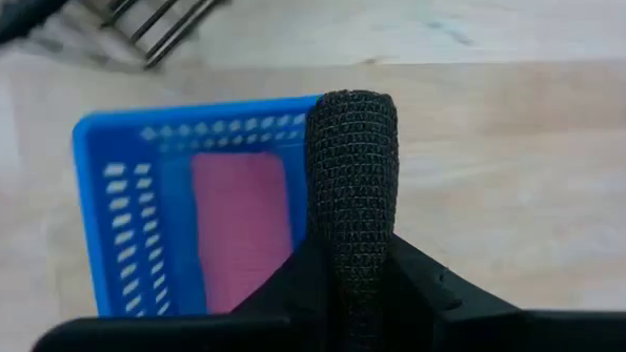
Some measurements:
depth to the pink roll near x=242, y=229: 16.8 cm.
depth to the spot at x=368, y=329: 8.1 cm.
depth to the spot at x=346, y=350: 8.1 cm.
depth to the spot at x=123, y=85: 17.9 cm.
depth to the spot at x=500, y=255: 22.7 cm.
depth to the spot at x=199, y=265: 18.4 cm.
